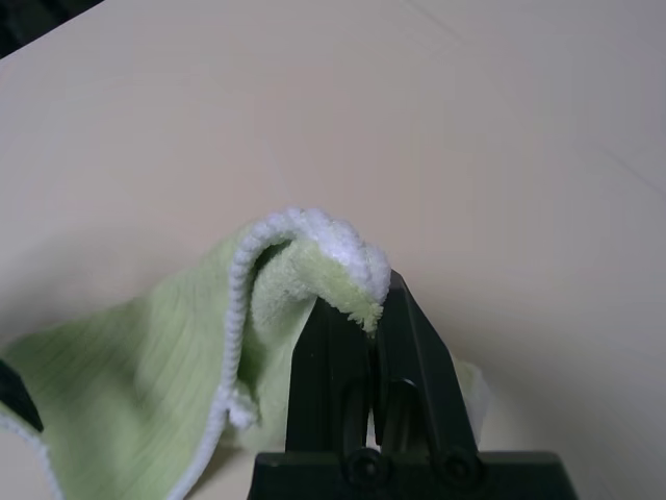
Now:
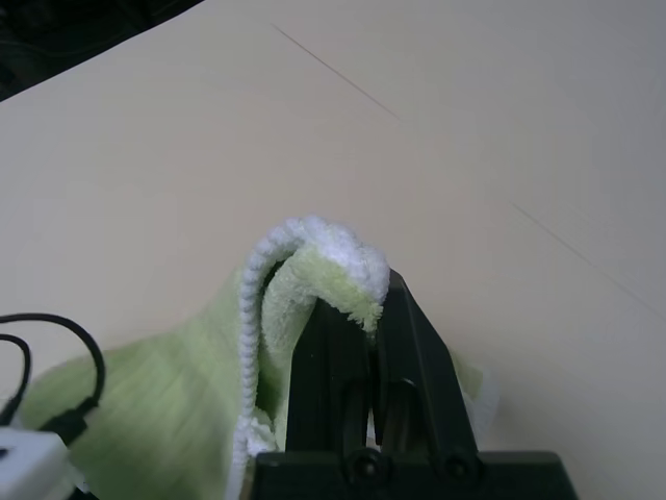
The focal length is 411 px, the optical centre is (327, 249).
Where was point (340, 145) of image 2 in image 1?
[383, 67]
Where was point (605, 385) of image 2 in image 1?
out of view
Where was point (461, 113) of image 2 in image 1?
[529, 24]
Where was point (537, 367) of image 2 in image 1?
[606, 323]
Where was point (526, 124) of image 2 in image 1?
[612, 34]
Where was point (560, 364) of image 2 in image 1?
[635, 321]
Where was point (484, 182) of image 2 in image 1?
[553, 108]
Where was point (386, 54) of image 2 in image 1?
out of view
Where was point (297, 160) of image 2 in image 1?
[333, 87]
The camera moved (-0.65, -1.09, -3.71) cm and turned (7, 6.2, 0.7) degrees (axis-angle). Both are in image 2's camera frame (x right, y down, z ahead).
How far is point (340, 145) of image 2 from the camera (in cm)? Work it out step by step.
Same point in image 1: (383, 67)
Lens distortion: small
Without the rotation = (383, 67) rotated by (-7, -6.2, -0.7) degrees = (335, 125)
Parallax in y = 125 - 145 = -20 px
Pixels from centre = 125 - 249 = -124 px
Depth = (focal length * move down - pixels from centre * move ahead) / parallax = (411 * (-1.09) - (-124) * (-3.71)) / (-20) = (-447.99 - 460.04) / (-20) = -908.03 / (-20) = 45.4 cm
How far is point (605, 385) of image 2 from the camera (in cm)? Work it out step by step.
Same point in image 1: out of view, so can't triangulate
Estimated depth: about 32.6 cm
